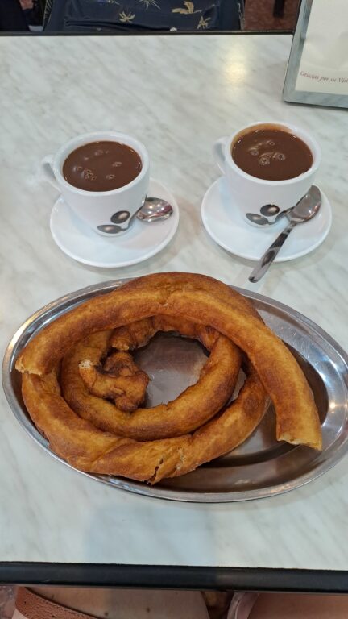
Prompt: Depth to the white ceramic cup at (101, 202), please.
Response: 719 millimetres.

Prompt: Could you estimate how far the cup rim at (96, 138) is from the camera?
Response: 758 millimetres.

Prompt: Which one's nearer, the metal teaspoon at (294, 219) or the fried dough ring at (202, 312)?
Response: The fried dough ring.

